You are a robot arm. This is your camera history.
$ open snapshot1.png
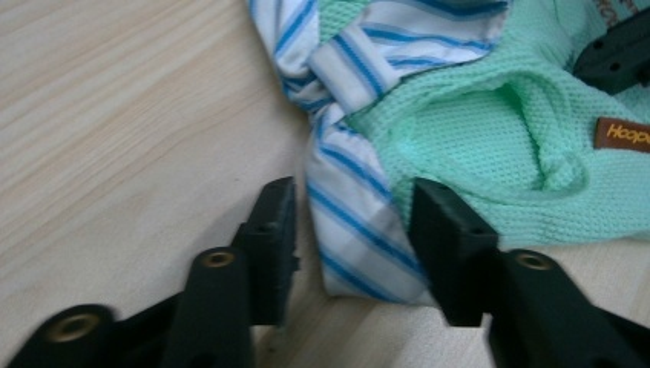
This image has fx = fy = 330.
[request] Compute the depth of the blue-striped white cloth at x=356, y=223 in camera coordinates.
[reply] approximately 0.103 m
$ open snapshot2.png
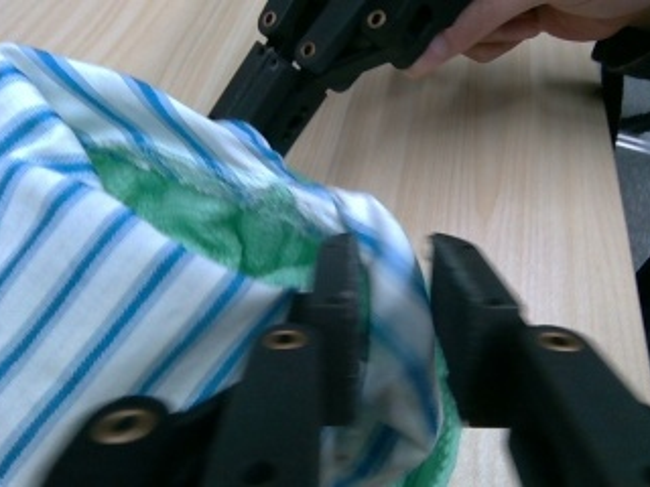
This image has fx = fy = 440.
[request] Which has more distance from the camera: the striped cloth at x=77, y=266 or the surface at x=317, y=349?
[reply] the striped cloth at x=77, y=266
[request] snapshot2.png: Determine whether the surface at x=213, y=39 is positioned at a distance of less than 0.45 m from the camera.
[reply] yes
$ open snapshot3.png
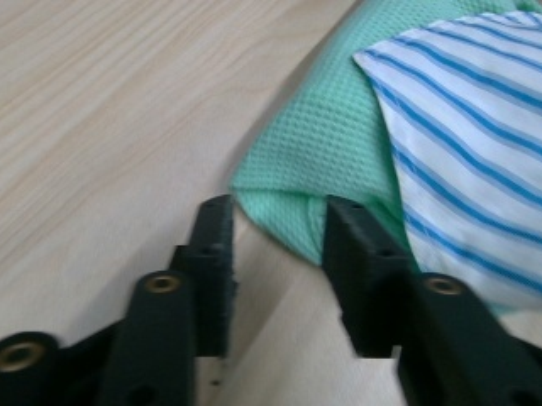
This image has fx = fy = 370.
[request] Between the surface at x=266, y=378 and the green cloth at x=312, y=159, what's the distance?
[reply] approximately 0.074 m
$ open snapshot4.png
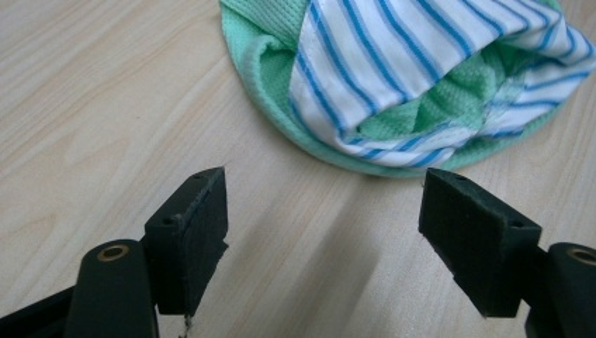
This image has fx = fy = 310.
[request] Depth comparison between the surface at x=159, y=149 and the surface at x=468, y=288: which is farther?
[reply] the surface at x=159, y=149
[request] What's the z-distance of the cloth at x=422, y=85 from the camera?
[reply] approximately 0.132 m
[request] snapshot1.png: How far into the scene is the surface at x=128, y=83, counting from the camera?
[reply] approximately 0.124 m
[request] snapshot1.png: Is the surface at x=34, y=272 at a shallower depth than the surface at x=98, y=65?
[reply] yes
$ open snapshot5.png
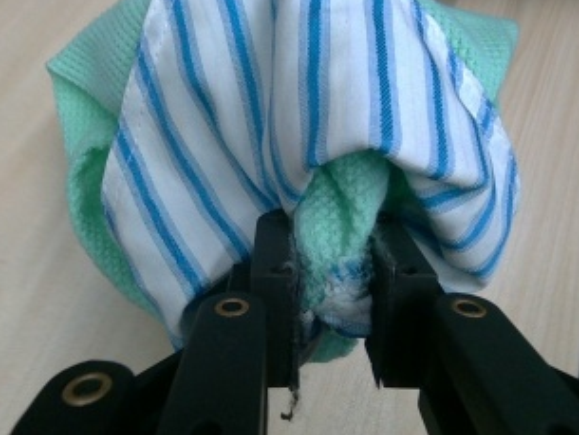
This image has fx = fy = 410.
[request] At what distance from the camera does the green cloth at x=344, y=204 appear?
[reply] approximately 0.088 m
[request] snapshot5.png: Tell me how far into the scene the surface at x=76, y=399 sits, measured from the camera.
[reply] approximately 0.055 m
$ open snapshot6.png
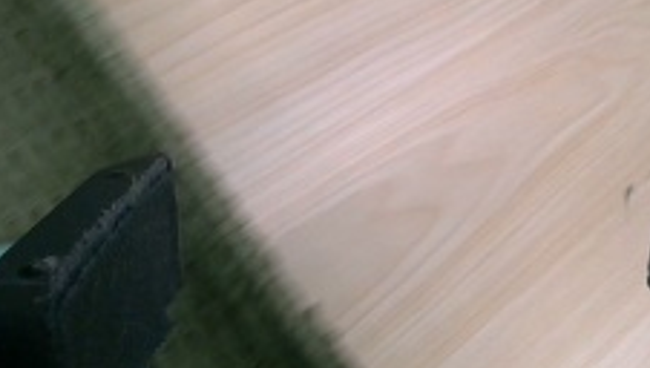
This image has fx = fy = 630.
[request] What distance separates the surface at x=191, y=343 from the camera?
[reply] approximately 0.229 m
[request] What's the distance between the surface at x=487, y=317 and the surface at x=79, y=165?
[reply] approximately 0.172 m
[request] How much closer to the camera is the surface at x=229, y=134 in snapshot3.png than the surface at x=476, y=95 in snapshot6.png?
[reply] 0.138 m
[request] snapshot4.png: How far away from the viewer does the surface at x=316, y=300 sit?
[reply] approximately 0.118 m
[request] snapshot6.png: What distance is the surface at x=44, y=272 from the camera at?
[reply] approximately 0.067 m
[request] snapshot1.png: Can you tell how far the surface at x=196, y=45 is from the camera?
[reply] approximately 0.134 m
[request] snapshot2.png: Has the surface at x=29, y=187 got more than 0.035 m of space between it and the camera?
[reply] yes
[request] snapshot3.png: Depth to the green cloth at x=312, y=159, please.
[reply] approximately 0.126 m
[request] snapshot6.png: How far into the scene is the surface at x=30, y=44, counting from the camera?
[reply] approximately 0.270 m
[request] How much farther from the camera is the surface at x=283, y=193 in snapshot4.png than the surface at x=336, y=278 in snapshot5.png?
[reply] 0.045 m
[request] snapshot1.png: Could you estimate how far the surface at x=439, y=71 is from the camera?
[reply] approximately 0.111 m
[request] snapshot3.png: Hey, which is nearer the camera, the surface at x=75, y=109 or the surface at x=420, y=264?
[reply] the surface at x=420, y=264
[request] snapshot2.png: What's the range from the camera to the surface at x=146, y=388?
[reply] approximately 0.084 m
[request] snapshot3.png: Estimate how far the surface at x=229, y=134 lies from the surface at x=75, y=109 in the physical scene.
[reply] approximately 0.063 m
